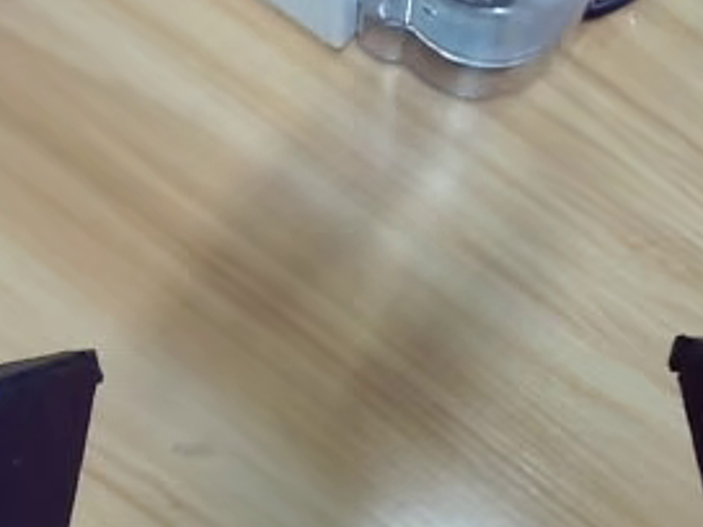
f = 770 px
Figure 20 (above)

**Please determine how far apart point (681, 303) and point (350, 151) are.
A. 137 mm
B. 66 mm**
A.

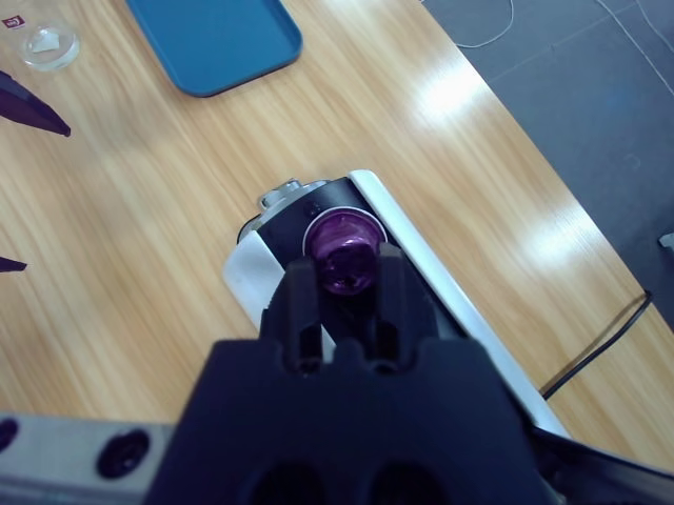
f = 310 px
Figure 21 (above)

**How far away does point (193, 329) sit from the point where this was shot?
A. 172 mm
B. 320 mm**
B.

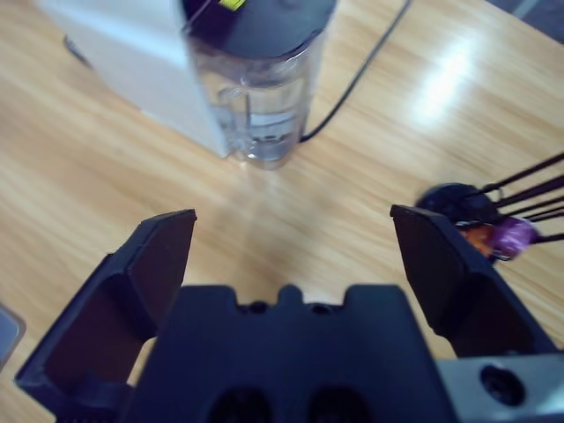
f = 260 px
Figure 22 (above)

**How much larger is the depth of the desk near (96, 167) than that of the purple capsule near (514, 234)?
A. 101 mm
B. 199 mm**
A.

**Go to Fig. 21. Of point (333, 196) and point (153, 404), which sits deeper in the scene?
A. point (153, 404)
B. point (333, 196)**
A.

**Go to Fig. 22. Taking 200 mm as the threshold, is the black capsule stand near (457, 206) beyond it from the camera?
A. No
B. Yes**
B.

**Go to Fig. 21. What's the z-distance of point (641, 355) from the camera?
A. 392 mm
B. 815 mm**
A.

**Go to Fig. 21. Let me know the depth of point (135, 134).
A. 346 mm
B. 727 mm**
A.

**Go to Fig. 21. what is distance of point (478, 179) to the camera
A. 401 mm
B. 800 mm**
A.

